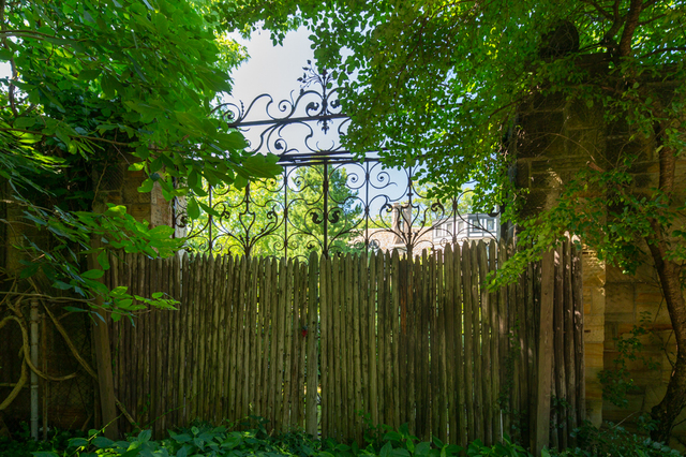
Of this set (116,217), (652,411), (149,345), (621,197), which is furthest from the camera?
(149,345)

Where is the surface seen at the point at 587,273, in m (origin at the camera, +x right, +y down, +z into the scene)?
(1.89, 0.34, 2.97)

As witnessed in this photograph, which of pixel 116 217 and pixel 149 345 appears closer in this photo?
pixel 116 217

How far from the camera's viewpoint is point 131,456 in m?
2.35

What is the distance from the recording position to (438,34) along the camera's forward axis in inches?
105

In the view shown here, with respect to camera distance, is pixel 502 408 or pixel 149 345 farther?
pixel 149 345

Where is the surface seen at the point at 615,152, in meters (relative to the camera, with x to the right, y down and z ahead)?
(2.17, -0.60, 3.06)

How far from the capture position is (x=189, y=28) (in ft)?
7.27

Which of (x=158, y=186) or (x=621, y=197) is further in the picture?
(x=158, y=186)

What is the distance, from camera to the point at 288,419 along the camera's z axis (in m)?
3.32

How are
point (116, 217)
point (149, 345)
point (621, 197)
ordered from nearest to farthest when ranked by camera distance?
1. point (116, 217)
2. point (621, 197)
3. point (149, 345)

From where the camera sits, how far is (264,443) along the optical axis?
2975mm

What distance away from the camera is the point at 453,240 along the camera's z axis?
138 inches

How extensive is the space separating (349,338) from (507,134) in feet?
7.42

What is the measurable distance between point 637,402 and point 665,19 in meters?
2.79

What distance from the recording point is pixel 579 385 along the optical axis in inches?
113

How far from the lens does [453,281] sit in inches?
123

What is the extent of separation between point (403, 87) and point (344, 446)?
8.97 feet

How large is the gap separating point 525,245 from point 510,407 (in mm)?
1266

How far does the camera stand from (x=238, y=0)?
3.17m

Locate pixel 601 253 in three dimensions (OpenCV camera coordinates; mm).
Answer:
(1757, 171, 2607)

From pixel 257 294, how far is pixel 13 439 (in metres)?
2.79

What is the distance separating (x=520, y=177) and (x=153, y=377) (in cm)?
371
